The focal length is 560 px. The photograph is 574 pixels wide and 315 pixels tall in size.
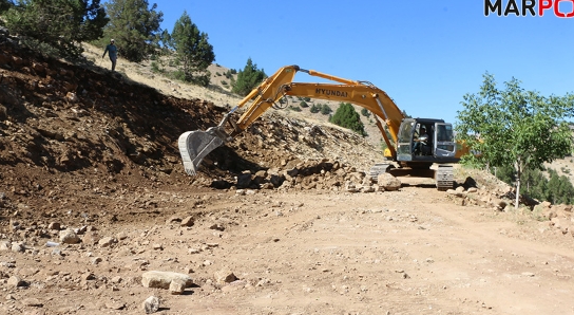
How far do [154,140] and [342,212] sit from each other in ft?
23.9

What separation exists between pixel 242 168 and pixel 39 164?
735 cm

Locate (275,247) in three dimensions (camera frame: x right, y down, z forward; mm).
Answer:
(-172, 1414, 8880)

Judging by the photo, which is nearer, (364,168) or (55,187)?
(55,187)

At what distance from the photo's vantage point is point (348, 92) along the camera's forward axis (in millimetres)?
16233

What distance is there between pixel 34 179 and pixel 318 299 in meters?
7.72

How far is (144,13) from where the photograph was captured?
41317 millimetres

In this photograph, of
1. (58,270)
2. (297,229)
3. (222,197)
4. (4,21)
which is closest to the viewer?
(58,270)

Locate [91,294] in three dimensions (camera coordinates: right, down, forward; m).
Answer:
(-2.11, 1.47, 6.15)

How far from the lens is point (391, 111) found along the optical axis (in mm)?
17339

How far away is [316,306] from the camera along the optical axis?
596cm

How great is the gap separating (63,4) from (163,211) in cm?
1199

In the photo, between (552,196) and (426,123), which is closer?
(426,123)

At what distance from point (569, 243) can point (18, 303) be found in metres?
8.60

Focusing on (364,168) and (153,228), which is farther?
(364,168)

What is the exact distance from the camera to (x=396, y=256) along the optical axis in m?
8.31

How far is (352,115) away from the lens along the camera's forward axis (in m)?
40.9

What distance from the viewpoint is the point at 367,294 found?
6425 millimetres

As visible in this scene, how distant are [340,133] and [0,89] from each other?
1998 cm

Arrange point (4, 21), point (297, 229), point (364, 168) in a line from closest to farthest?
1. point (297, 229)
2. point (4, 21)
3. point (364, 168)

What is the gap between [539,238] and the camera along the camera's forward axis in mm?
10090

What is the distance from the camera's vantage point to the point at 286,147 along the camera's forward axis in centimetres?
2320

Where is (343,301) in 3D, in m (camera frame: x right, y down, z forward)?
(0.61, 1.56, 6.13)
